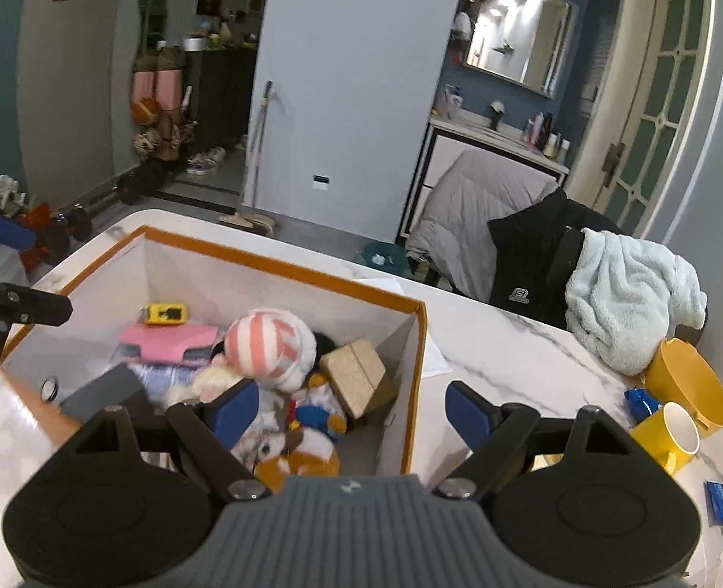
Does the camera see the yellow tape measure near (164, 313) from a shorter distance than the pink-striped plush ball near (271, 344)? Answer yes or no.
no
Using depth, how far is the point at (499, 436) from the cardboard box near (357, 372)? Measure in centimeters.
around 21.7 cm
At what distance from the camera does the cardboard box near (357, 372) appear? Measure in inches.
around 11.3 in
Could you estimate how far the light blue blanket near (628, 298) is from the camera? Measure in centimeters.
around 47.4 cm
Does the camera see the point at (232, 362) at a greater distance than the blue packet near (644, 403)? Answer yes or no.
no
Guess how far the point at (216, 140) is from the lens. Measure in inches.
around 110.0 in
